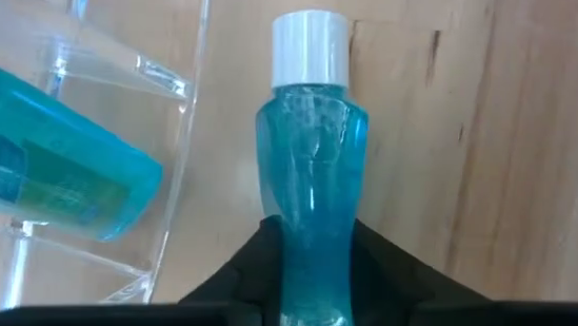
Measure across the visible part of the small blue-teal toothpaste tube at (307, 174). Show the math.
True span ≈ 3.0 cm
Edge pixels: (258, 174), (362, 174)
Span in pixels = 362 − 258 = 104 px
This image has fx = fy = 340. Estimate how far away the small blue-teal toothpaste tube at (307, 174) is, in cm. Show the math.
Distance from the camera = focal length × true span / span in pixels = 340 × 3.0 / 104 = 9.8 cm
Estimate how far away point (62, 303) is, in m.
0.128
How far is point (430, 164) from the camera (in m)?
0.109
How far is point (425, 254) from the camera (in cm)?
11.0
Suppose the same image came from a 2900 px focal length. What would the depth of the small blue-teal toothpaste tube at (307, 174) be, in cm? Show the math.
Distance from the camera = focal length × true span / span in pixels = 2900 × 3.0 / 104 = 83.7 cm
